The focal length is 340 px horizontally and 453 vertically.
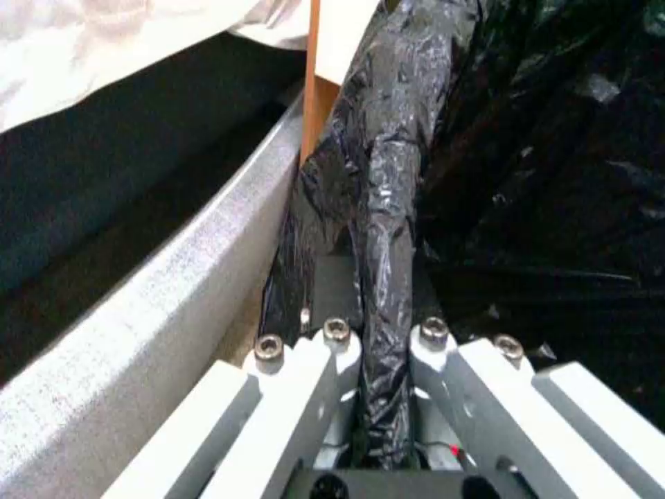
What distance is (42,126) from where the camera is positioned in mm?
217

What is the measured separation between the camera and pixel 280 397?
0.071 meters

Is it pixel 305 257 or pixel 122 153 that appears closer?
pixel 305 257

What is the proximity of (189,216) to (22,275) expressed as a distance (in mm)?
150

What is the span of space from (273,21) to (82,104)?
241 mm

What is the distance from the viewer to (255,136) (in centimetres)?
44.3

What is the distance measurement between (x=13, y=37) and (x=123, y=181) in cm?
11.6

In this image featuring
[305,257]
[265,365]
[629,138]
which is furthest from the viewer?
[629,138]

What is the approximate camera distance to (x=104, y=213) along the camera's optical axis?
27.1cm

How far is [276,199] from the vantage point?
0.481 metres

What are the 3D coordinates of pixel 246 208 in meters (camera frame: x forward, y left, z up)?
(0.422, 0.108, 0.038)

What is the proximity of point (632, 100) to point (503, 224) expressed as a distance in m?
0.077

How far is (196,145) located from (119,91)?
0.094 metres

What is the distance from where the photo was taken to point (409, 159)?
0.107 metres

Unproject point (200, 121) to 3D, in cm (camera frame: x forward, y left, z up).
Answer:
(34.5, 13.6, 9.8)

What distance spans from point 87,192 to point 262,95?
0.236 m

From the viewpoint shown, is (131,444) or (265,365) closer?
(265,365)

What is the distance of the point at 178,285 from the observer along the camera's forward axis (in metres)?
0.334

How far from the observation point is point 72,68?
0.665ft

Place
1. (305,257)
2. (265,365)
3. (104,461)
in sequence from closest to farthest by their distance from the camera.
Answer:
(265,365)
(305,257)
(104,461)

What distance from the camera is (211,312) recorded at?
15.31 inches

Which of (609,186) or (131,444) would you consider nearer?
(609,186)

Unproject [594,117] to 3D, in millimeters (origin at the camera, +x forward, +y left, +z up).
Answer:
(175, -139, 52)
